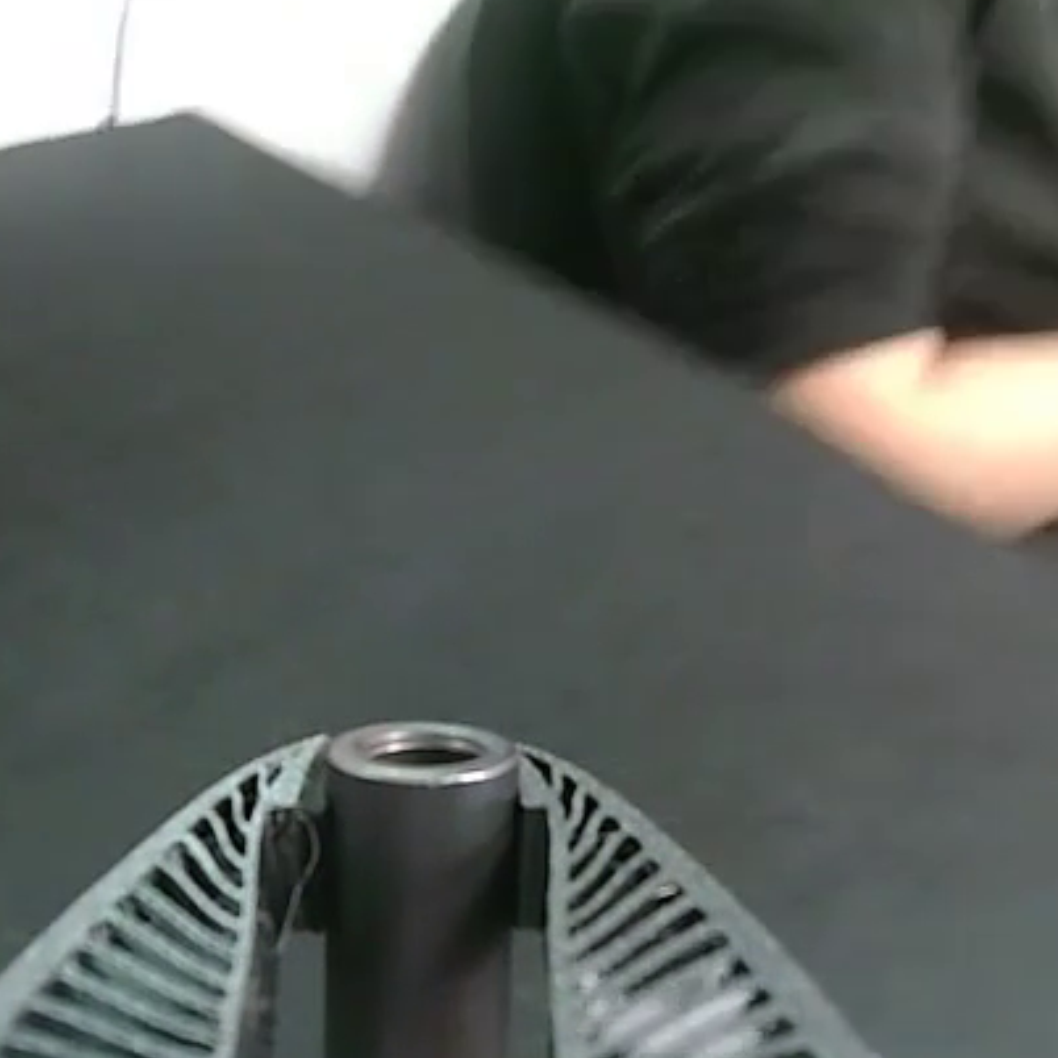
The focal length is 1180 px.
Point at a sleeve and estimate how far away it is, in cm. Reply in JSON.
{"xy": [422, 932], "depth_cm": 12.0}
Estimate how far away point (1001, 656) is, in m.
0.35
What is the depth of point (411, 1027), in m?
0.12
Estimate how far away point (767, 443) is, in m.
0.42
